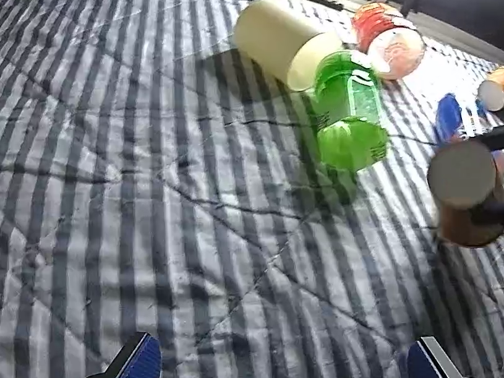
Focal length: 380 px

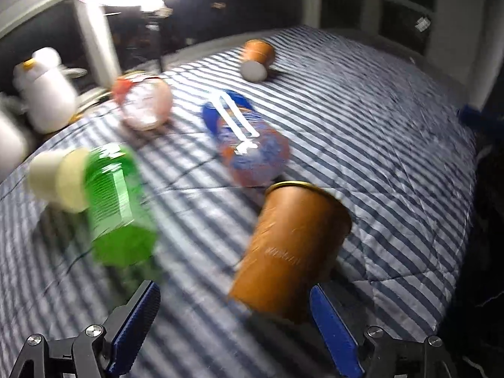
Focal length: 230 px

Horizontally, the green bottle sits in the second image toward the left.
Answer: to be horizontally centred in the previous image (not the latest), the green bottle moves left.
